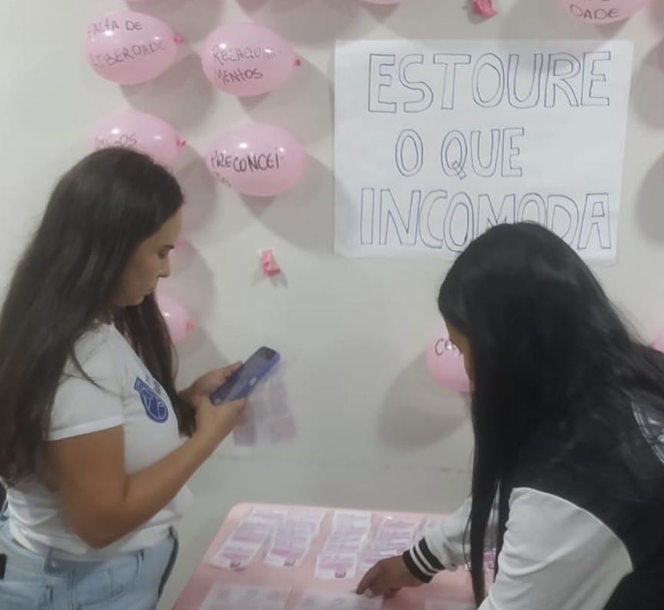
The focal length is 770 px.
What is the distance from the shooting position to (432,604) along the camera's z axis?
1.38 meters

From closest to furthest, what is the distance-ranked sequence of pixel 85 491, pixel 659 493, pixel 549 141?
1. pixel 659 493
2. pixel 85 491
3. pixel 549 141

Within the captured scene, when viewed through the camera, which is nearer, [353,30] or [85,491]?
[85,491]

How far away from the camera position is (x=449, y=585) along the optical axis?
144 centimetres

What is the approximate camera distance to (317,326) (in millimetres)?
1787

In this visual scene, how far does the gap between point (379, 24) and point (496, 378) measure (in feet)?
2.97

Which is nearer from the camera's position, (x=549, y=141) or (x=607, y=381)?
(x=607, y=381)

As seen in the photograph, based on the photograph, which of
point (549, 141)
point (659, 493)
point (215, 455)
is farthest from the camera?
point (215, 455)

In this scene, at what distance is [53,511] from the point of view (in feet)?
3.96

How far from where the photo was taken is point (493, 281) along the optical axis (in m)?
0.99

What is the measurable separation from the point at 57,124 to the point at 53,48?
0.53ft

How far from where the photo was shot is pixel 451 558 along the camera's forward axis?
4.51 ft

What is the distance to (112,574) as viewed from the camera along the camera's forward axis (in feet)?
4.07

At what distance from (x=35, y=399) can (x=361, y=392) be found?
87 centimetres

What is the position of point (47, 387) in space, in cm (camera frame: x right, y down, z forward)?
(-40, 12, 110)

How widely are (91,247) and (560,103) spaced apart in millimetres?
977

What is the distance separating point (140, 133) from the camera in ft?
5.35

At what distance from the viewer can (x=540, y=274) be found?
98 cm

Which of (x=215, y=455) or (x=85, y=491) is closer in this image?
(x=85, y=491)

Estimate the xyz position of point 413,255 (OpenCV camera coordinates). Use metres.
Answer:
(0.18, -0.11, 1.69)

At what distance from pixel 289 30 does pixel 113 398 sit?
2.89 ft

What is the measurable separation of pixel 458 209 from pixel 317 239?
0.32 meters

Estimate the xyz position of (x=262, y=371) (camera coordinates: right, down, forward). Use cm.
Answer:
(-14, 13, 153)
